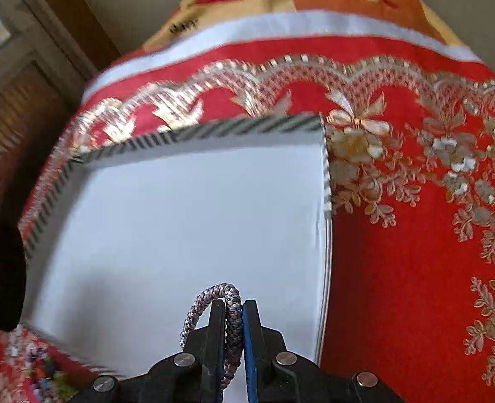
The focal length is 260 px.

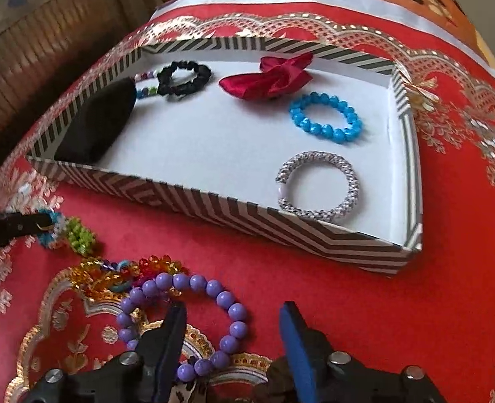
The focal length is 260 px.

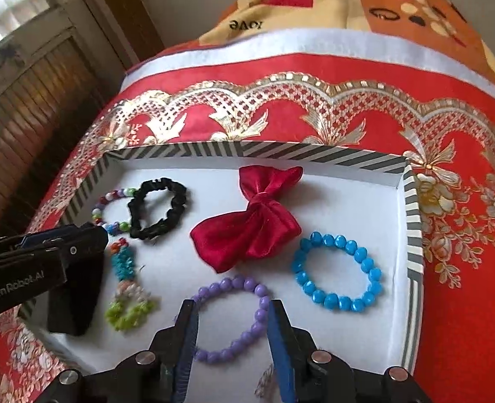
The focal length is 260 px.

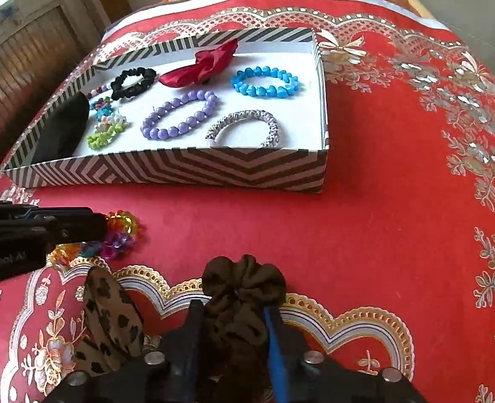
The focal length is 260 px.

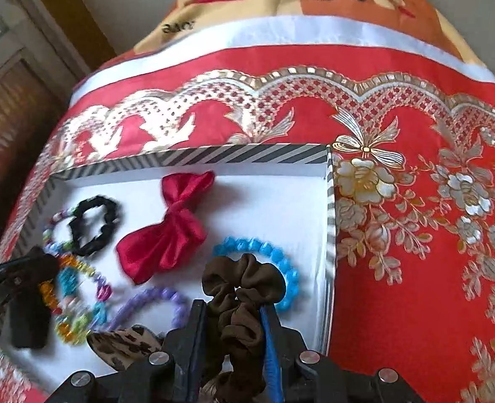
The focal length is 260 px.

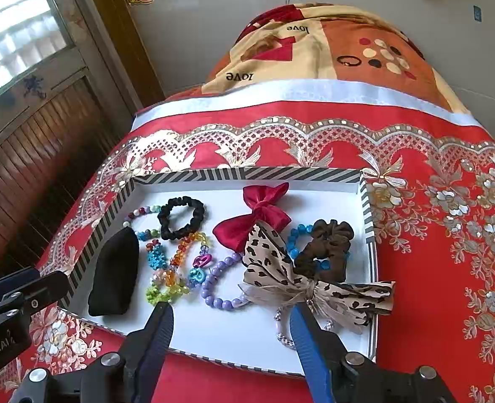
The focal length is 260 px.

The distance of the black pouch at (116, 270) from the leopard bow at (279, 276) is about 177 millimeters.
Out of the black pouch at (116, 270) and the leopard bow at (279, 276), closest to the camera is the leopard bow.
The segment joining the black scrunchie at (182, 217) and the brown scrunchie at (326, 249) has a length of 195 millimeters.
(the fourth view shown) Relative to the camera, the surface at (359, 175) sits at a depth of 166 millimeters.
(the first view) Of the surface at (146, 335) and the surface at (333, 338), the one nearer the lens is the surface at (333, 338).
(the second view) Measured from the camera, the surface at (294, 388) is 91 millimeters away.
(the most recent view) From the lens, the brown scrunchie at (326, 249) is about 226 millimeters away.
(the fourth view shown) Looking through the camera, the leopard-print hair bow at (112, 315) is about 105 millimeters away.
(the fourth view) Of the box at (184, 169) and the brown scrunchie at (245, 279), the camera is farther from the box.
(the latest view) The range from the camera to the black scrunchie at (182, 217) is 337 millimeters.
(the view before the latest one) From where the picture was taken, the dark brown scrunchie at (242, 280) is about 118 millimeters away.
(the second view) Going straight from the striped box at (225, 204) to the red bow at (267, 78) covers 146 millimeters.
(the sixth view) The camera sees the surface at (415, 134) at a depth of 337 millimeters.
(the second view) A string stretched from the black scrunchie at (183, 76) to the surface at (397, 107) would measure 238 millimeters.
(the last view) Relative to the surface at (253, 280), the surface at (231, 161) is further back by 180 millimeters.
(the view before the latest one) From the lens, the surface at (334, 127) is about 238 millimeters away.
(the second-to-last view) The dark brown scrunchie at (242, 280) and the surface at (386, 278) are 105 millimeters apart.
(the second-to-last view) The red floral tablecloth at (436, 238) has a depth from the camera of 160 millimeters.
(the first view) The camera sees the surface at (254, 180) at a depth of 229 millimeters.
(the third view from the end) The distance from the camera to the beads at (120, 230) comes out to 158 millimeters.
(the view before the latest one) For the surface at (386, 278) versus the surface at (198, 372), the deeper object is the surface at (386, 278).
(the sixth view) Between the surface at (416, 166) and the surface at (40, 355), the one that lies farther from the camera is the surface at (416, 166).
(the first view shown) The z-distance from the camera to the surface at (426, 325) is 128 millimeters.
